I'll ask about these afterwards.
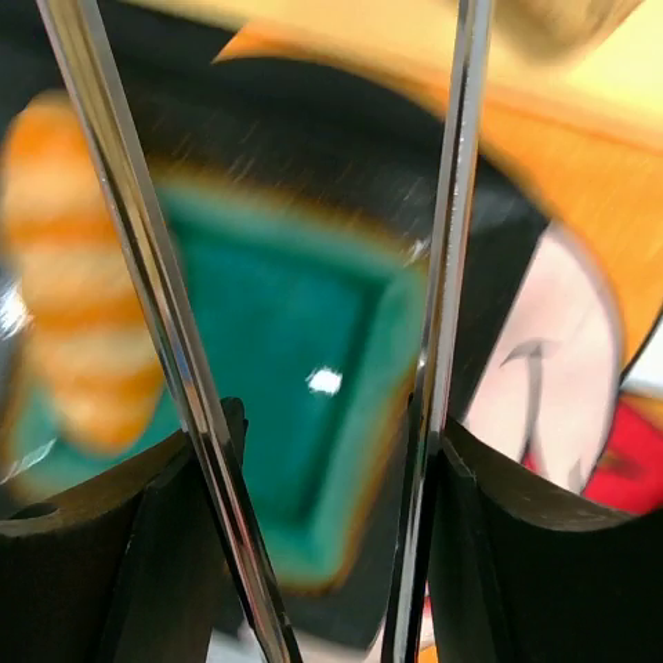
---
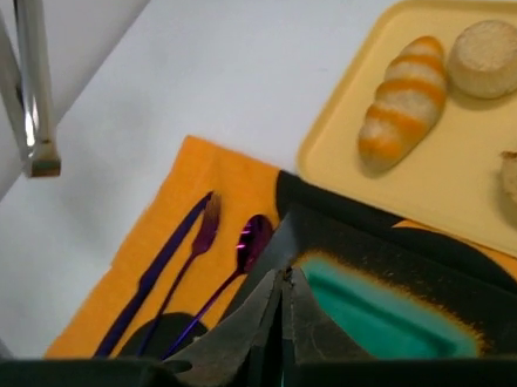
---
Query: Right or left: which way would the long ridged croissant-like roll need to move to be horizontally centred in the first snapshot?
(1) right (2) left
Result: 1
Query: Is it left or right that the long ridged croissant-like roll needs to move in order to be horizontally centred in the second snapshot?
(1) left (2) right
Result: 1
